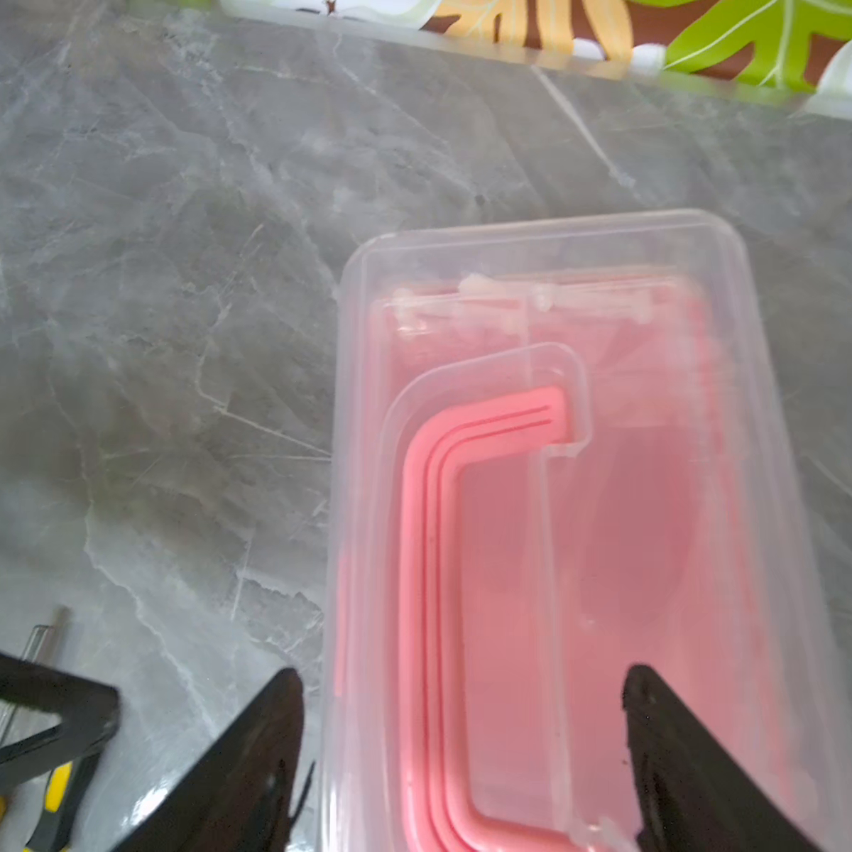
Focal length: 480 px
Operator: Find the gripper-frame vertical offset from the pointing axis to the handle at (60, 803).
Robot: Shift 17.2 cm down.
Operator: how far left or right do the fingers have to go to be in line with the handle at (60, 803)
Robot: Around 19.2 cm left.
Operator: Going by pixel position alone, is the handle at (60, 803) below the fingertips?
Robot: Yes.
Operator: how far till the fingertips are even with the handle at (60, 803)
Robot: Close to 7.1 cm.
